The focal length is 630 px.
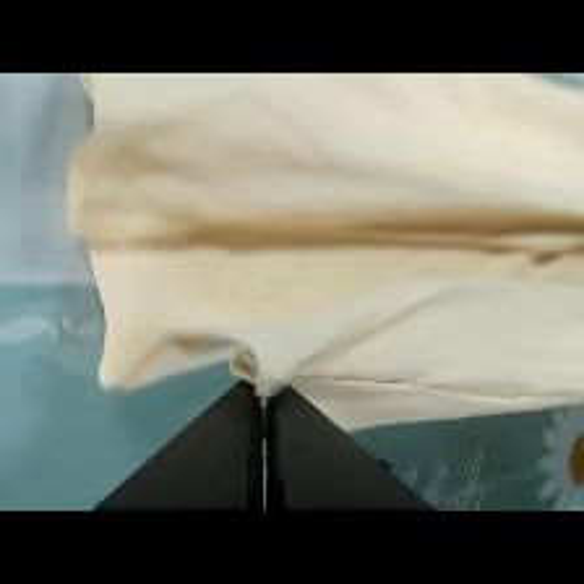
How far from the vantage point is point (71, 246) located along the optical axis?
0.915 feet

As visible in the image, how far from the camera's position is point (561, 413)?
0.485 metres

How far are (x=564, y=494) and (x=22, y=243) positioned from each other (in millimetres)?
436

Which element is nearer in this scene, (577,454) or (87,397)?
(87,397)

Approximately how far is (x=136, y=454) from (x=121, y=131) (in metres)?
0.152

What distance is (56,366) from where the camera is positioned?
0.903 feet

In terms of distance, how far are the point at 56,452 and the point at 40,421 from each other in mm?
16

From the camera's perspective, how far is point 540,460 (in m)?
0.470

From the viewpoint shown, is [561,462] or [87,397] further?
[561,462]

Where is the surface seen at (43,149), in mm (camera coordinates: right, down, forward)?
(-99, -66, 270)

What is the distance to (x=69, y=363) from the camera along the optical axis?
27.9 centimetres

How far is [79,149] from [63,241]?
4.2 cm

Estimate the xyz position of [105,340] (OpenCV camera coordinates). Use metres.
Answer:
(-0.076, 0.018, 0.286)

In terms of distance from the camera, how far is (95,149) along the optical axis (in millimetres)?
284

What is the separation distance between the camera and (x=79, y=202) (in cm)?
28.2

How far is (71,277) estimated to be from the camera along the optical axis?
27.9 centimetres

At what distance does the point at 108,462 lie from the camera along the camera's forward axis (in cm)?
28.9

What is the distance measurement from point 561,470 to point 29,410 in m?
0.402

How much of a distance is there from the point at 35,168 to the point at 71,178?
0.016 m

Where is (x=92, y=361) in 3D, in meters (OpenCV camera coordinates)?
(-0.081, 0.027, 0.285)

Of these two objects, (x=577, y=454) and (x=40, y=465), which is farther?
(x=577, y=454)
